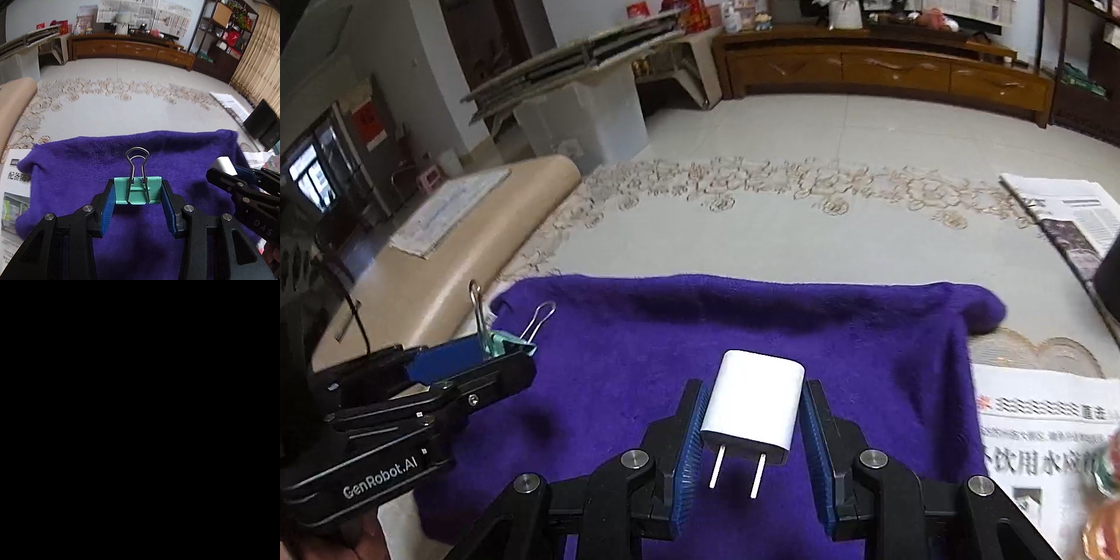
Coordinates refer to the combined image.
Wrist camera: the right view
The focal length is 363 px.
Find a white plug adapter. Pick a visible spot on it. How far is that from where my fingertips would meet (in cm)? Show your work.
Where the fingertips would meet: pixel (756, 399), depth ~ 12.9 cm
White plug adapter: pixel (752, 406), depth ~ 10.1 cm
Ahead = object depth - fingertip depth = 10.1 - 12.9 = -2.8 cm
Right of the fingertips ~ -0.1 cm
Down from the fingertips ~ -0.6 cm
Straight-line distance = sqrt(ahead**2 + right**2 + down**2) = sqrt((-2.8)**2 + (-0.1)**2 + (-0.6)**2) = 2.9 cm
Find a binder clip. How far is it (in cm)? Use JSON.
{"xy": [502, 336], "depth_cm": 14.3}
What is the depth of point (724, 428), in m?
0.097
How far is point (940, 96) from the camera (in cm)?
146.1
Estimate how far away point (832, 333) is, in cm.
21.3
